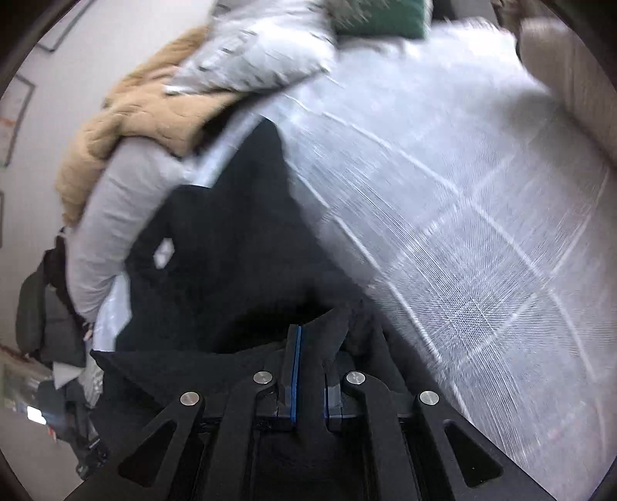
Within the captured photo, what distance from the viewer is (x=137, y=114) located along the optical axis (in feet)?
1.07

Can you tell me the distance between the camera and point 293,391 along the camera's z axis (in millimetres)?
75

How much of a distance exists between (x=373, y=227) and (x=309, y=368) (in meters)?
0.11

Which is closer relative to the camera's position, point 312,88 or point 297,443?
point 297,443

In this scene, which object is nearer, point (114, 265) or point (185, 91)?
point (185, 91)

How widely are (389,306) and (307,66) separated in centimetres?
42.8

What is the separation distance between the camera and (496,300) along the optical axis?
0.10m

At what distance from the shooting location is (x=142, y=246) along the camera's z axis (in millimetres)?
397

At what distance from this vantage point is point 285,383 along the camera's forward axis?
0.08 m

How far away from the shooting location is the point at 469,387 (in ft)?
0.31

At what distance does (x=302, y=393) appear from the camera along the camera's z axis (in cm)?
8.0

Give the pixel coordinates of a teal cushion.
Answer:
(381, 15)

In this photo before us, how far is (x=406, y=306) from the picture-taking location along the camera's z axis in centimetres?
13.5

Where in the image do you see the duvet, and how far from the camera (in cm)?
(462,192), 12.8 cm

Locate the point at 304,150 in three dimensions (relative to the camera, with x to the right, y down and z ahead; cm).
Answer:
(-0.5, -13.0, 24.4)

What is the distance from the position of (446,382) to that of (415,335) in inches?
1.37

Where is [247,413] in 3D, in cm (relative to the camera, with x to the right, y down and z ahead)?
(-1.9, 4.5, 6.2)

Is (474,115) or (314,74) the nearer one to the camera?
(474,115)

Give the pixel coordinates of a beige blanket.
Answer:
[570, 69]

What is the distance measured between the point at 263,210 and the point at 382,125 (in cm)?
13.6
